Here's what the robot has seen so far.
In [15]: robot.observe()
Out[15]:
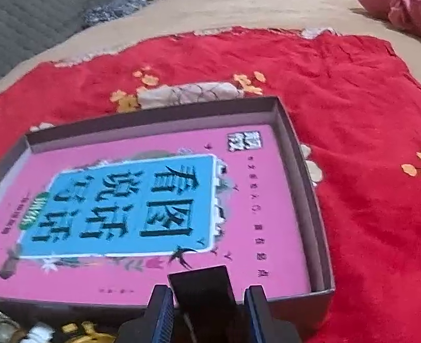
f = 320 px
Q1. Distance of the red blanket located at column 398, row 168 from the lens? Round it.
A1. Approximately 25 centimetres

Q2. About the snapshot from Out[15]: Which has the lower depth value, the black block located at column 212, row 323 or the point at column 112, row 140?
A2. The black block located at column 212, row 323

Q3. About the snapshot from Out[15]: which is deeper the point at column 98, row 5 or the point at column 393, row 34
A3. The point at column 98, row 5

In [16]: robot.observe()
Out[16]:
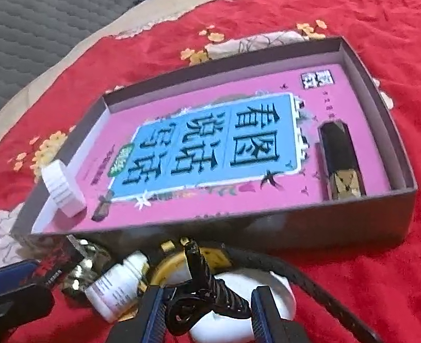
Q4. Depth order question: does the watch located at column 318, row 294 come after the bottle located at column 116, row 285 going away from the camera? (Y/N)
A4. N

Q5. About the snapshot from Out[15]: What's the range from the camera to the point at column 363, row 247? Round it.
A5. Approximately 19 centimetres

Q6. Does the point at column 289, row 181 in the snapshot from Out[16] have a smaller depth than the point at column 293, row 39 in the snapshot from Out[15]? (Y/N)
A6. Y

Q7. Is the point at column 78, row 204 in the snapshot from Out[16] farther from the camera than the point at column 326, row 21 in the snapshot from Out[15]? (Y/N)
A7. N

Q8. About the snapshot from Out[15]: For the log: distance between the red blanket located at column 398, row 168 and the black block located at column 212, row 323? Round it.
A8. Approximately 23 centimetres

